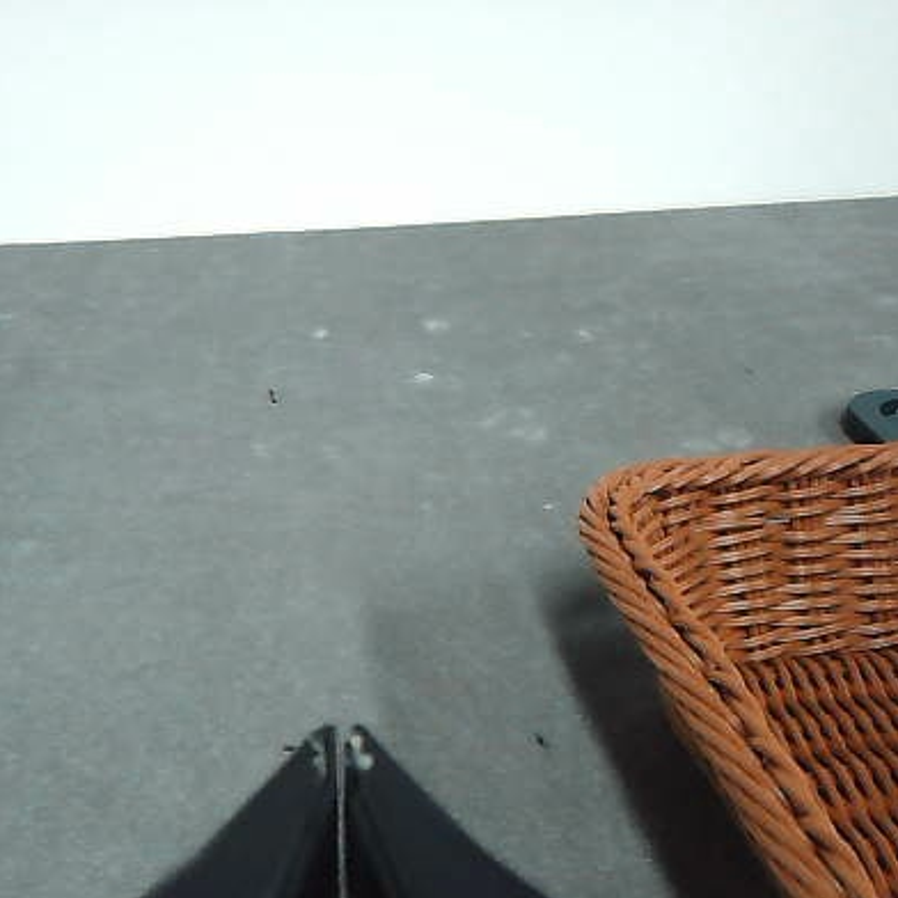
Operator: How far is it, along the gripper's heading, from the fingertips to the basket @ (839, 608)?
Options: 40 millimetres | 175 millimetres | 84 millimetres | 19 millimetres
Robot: 175 millimetres
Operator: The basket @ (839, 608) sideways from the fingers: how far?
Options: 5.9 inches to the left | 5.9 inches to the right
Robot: 5.9 inches to the right
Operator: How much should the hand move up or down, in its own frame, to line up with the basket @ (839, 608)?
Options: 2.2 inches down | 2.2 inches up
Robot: 2.2 inches down
